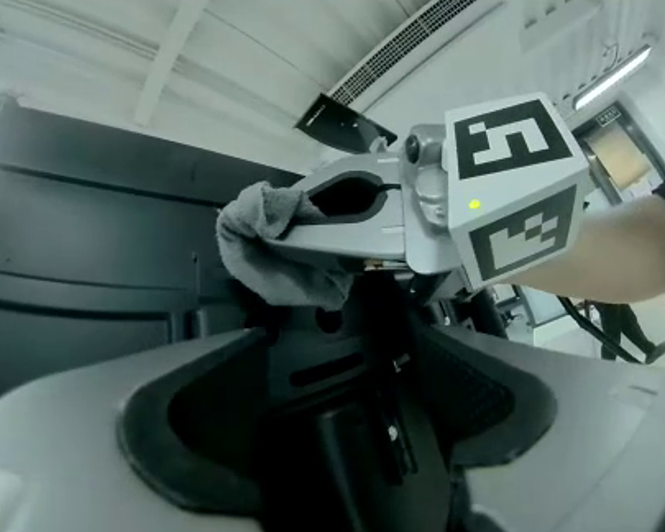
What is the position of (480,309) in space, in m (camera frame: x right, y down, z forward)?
(0.257, 0.085, 0.404)

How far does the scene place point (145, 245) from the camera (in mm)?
233

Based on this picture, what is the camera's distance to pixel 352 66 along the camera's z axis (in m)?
1.304

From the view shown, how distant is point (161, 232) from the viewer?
24.9 centimetres

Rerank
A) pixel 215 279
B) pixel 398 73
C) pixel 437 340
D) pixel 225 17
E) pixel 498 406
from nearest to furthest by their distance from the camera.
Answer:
pixel 498 406
pixel 437 340
pixel 215 279
pixel 225 17
pixel 398 73

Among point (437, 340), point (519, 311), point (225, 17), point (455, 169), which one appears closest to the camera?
point (437, 340)

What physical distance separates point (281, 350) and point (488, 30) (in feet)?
5.933

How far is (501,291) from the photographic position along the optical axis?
3227 mm

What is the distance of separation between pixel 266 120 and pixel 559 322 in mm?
3991

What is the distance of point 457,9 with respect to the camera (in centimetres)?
75.3

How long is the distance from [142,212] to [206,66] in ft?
4.828

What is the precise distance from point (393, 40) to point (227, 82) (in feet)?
3.441

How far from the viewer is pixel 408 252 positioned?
0.432 feet

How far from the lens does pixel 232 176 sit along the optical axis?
0.349 metres

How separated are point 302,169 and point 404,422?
2.032 m

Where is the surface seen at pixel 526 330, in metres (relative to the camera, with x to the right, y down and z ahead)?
(2.747, 1.062, 3.076)

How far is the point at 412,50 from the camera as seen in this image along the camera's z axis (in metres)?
0.980

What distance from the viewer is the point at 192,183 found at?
0.979 feet

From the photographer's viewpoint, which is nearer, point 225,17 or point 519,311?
point 225,17

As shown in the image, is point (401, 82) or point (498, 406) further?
point (401, 82)

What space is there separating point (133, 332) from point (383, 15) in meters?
1.766

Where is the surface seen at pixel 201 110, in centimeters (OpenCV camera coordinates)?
(-92.1, -101.5, 136.7)

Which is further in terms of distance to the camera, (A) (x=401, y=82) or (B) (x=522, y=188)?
(A) (x=401, y=82)
